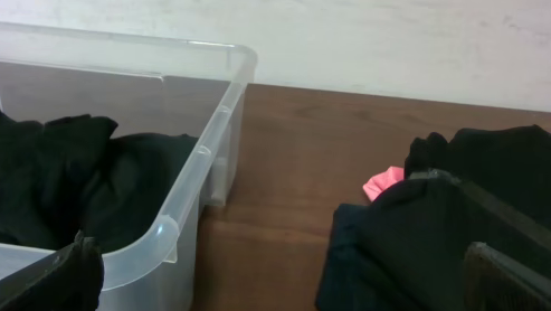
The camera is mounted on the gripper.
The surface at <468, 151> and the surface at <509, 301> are 21cm apart.
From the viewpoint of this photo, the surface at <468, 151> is 26cm away.
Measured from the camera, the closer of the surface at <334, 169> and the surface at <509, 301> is the surface at <509, 301>.
